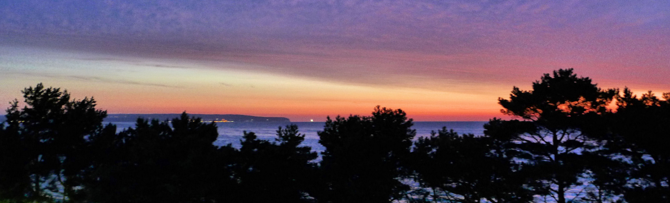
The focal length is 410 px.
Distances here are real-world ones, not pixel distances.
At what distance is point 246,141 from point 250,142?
266 mm

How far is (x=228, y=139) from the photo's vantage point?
73750mm

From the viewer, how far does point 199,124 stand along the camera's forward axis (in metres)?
18.2

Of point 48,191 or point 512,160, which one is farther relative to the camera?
point 48,191

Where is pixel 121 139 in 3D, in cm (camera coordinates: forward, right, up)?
(1962, -1018, -181)

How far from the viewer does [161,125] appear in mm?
17703

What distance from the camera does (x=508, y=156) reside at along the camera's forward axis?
57.6 ft

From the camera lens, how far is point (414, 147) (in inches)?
712

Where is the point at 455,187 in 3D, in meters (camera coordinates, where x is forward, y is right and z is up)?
(16.67, 4.87, -3.48)

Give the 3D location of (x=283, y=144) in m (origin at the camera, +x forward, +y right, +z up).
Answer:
(16.36, -2.05, -1.70)

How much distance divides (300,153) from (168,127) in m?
6.12

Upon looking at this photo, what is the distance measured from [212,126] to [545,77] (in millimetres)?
15327

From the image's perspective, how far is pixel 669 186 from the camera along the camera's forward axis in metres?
13.3

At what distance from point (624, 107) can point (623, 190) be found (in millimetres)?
4614

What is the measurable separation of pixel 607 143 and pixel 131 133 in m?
20.9

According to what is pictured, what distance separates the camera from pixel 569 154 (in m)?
17.8

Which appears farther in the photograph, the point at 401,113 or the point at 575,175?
the point at 401,113

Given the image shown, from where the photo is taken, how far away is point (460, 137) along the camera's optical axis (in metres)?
17.1

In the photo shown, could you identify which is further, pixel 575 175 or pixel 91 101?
pixel 91 101

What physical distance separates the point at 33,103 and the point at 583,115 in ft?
82.8

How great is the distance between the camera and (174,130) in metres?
17.5
